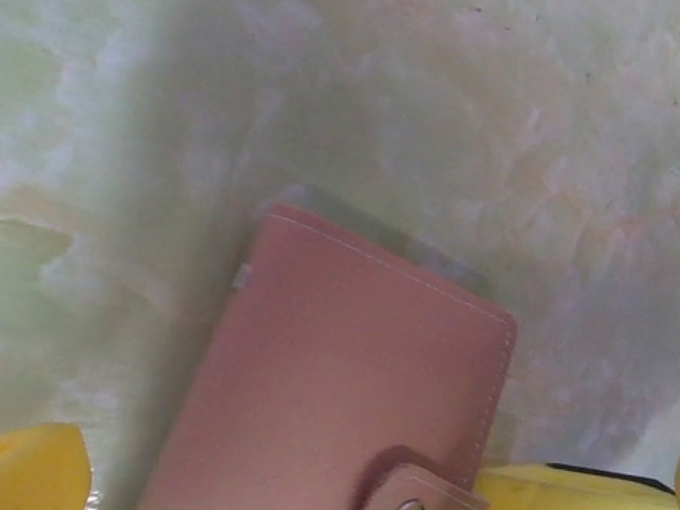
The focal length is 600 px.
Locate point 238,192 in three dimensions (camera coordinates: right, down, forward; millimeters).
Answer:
(-21, -13, 124)

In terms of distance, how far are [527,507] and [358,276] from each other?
0.082 meters

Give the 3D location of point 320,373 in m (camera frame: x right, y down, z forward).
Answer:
(-0.004, 0.024, 0.125)

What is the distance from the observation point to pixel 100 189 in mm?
109

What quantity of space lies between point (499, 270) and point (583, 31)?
7.9 cm

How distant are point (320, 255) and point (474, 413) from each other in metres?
0.060

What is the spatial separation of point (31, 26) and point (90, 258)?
0.040 metres

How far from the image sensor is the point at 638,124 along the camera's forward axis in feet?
0.645

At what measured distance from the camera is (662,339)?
0.223m

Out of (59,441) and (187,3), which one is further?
(187,3)

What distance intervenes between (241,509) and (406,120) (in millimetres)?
93

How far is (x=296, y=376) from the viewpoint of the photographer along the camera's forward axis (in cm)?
12.2

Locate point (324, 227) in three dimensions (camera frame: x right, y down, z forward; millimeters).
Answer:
(-3, -6, 126)

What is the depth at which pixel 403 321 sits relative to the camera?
0.445 ft

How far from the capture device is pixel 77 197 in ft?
0.353

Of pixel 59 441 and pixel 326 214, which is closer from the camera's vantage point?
pixel 59 441

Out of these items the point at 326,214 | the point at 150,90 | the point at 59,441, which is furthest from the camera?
the point at 326,214

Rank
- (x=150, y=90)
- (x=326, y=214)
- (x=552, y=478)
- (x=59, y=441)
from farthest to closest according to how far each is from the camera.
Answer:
1. (x=552, y=478)
2. (x=326, y=214)
3. (x=150, y=90)
4. (x=59, y=441)

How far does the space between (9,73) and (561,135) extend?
0.472ft

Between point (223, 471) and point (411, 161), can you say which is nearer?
point (223, 471)

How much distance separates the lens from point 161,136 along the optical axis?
0.373ft

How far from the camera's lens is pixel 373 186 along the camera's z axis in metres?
0.141

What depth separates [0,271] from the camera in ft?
0.338
